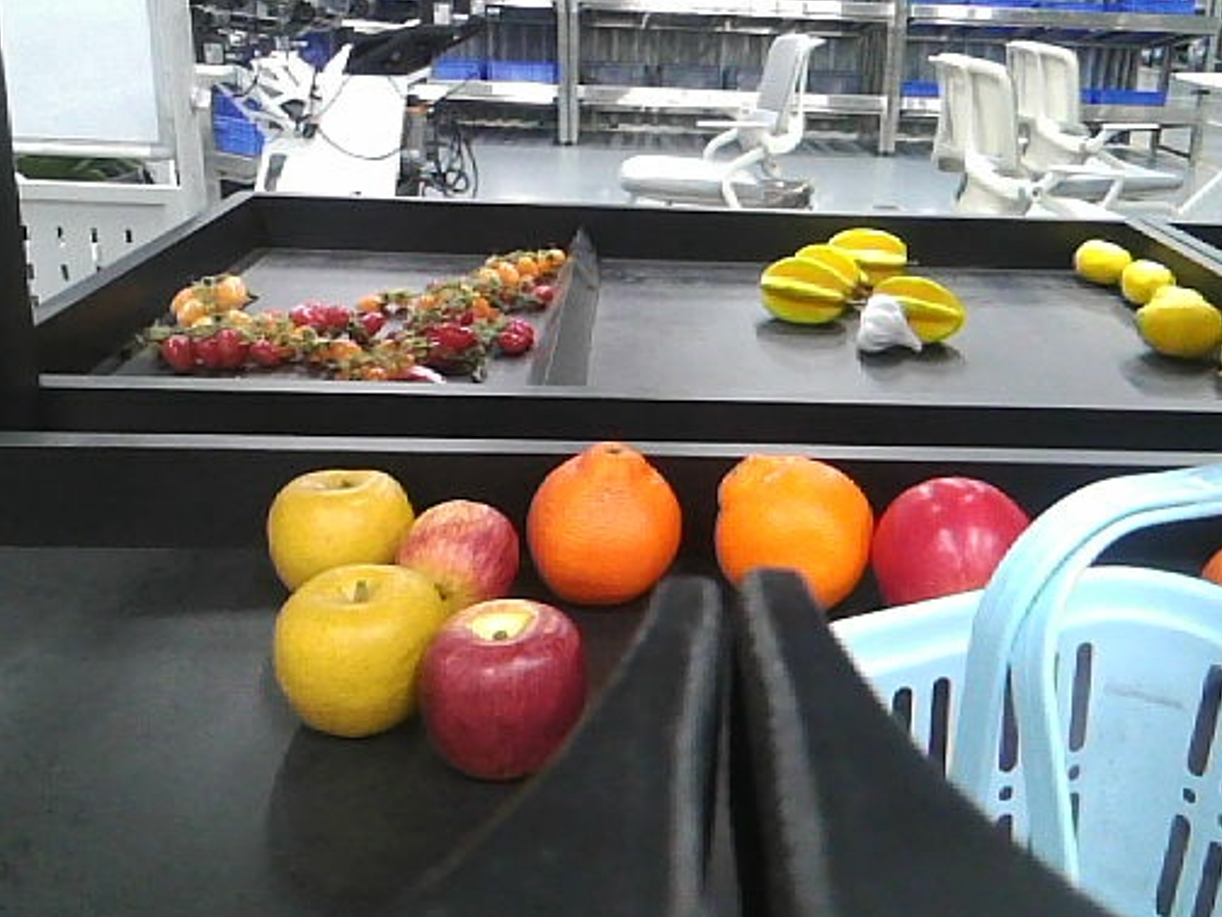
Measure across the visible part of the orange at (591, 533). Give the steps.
Physical span ≈ 8.7 cm
Edge pixels: (537, 565), (670, 489)
Apparent span = √((670 - 537)² + (565 - 489)²) = 153 px
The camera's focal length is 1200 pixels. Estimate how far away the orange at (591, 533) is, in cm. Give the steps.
Distance = focal length × physical span / apparent span = 1200 × 8.7 / 153 = 68.2 cm
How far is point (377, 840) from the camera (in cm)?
50.6
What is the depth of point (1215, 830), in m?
0.438
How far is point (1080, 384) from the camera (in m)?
1.122
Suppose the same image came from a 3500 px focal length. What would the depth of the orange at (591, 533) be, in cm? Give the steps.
Distance = focal length × physical span / apparent span = 3500 × 8.7 / 153 = 199.0 cm
